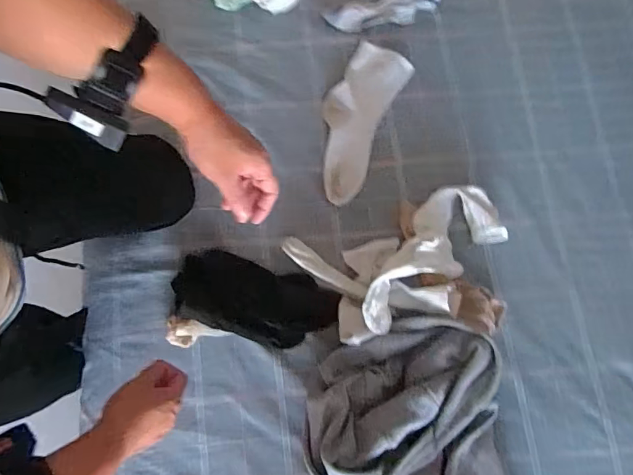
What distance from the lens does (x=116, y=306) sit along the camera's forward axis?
708 millimetres

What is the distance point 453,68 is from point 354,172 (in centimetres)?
27.4

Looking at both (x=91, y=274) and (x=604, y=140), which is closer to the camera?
(x=91, y=274)

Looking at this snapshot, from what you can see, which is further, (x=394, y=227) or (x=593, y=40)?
(x=593, y=40)

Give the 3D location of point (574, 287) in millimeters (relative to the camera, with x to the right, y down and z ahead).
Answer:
(414, 80, 743)

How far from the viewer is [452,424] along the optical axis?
64.2cm

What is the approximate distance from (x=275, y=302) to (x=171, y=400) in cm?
23.0

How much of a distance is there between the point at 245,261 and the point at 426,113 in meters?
0.398

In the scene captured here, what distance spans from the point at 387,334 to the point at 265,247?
23.1 centimetres

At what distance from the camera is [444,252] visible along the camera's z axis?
2.264 feet

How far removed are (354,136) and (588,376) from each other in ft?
1.717

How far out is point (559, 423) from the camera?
701 mm

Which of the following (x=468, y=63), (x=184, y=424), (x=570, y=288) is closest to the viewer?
(x=184, y=424)

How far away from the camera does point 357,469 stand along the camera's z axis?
0.581m

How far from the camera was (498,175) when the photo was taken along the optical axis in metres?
0.764

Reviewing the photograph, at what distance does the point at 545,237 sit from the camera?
0.756 metres

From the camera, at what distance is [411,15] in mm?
815

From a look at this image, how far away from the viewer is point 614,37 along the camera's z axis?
2.834ft

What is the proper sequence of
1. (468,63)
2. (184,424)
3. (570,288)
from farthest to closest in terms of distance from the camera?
(468,63) > (570,288) > (184,424)

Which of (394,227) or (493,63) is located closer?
(394,227)

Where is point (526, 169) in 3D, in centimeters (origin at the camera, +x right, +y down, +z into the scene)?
(35.6, -11.5, 77.6)

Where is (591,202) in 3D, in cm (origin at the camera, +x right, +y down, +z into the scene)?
(46.5, -6.1, 77.9)

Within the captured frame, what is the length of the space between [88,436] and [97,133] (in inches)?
11.39
